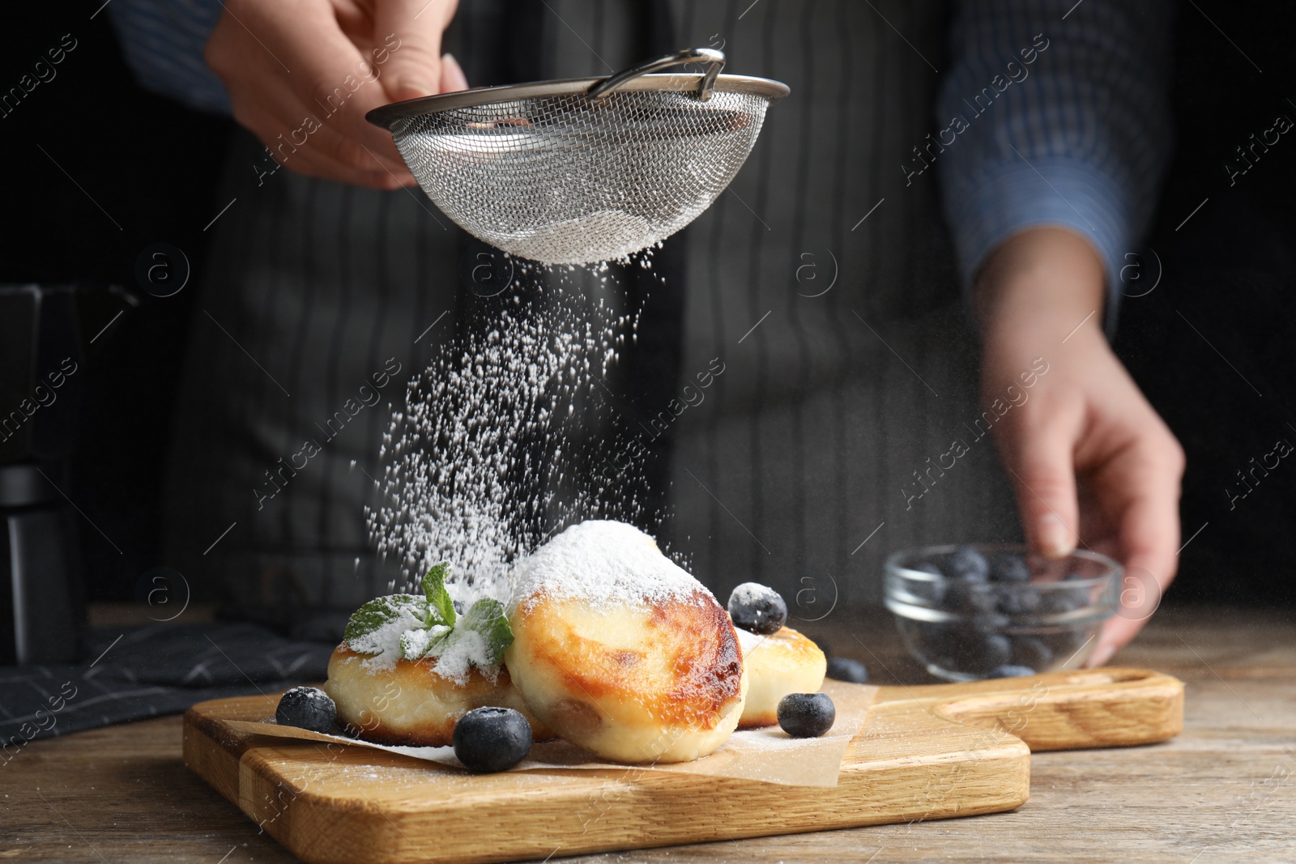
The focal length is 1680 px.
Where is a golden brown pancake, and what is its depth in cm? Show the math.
Position in the image: (624, 649)
Edges: (535, 553), (717, 745)
Size in the image = √((717 - 535)² + (745 - 553)²) = 265 px
Real size ≈ 7.1 cm
Depth = focal length × real size / size in the image = 1680 × 7.1 / 265 = 45.0 cm
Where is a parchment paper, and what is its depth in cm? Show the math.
Position in the image: (722, 763)
Edges: (230, 727), (862, 727)
Size in the image = 862 - 230 = 632 px
Real size ≈ 17.1 cm
Depth = focal length × real size / size in the image = 1680 × 17.1 / 632 = 45.5 cm
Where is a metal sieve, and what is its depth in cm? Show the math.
Position in the image: (582, 153)
Edges: (411, 172), (757, 134)
Size in the image = √((757 - 411)² + (172 - 134)²) = 348 px
Real size ≈ 10.9 cm
Depth = focal length × real size / size in the image = 1680 × 10.9 / 348 = 52.6 cm
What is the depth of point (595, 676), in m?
0.44
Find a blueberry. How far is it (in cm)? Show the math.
Position in the image: (492, 738)
Edges: (455, 744), (530, 734)
Size in the image = √((530 - 455)² + (744 - 734)²) = 76 px
Real size ≈ 2.0 cm
Depth = focal length × real size / size in the image = 1680 × 2.0 / 76 = 44.2 cm
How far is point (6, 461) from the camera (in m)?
0.58
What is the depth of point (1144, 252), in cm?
69.3
